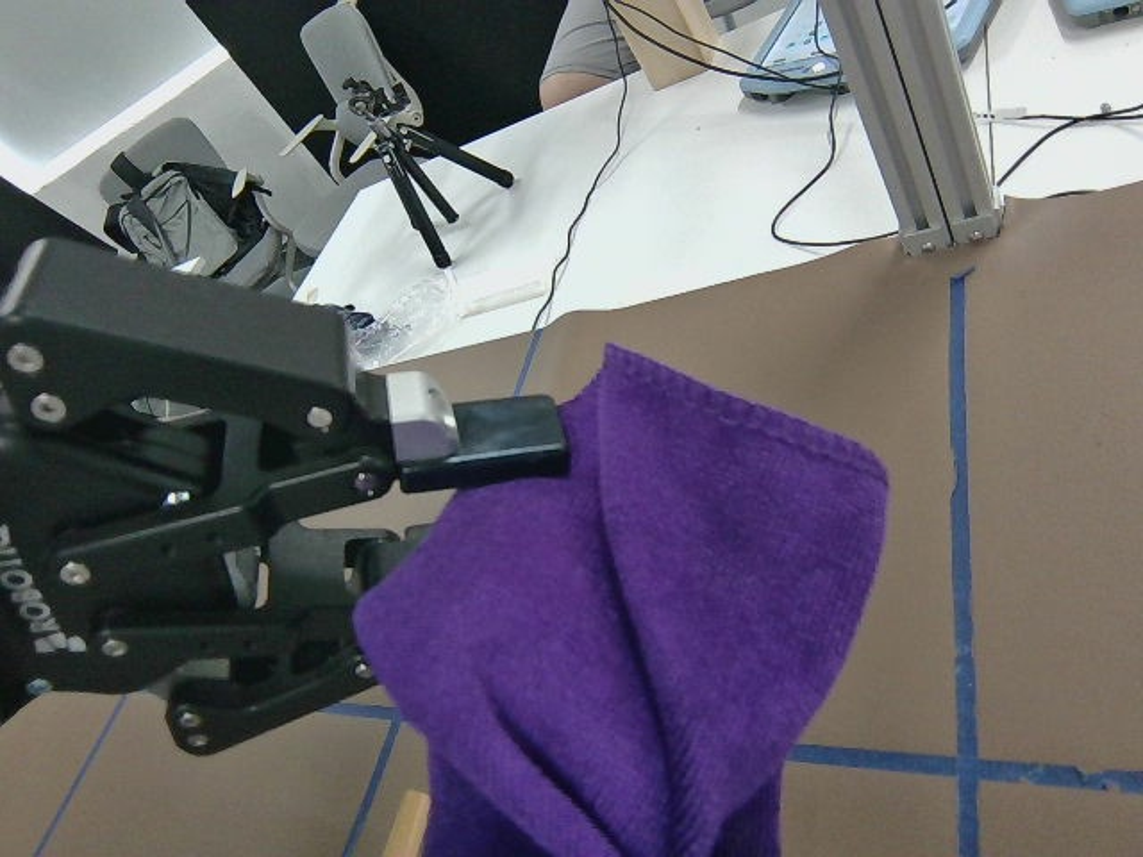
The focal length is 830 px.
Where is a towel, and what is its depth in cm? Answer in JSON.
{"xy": [609, 641], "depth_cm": 18.8}
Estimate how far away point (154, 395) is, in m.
0.18
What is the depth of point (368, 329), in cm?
116.4
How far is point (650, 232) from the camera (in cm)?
104.3
